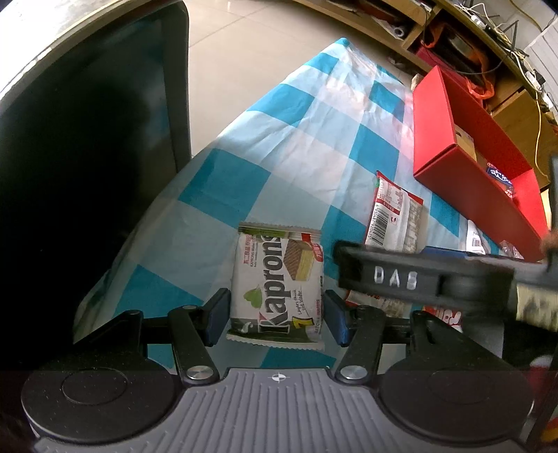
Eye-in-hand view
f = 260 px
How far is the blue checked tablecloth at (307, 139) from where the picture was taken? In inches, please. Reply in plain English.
From the lens, the blue checked tablecloth at (307, 139) is about 8.9 inches away.
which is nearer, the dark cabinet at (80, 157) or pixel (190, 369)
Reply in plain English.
Between the dark cabinet at (80, 157) and pixel (190, 369), the one more in the foreground is pixel (190, 369).
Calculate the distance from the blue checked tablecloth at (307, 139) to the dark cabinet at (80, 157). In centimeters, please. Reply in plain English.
The blue checked tablecloth at (307, 139) and the dark cabinet at (80, 157) sit about 18.5 centimeters from each other.
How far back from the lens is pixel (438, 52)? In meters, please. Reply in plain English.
From the lens, pixel (438, 52) is about 0.613 meters away.
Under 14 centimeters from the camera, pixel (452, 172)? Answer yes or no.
no
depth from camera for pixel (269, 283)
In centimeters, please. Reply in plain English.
The camera sees pixel (269, 283) at a depth of 15.1 centimeters.
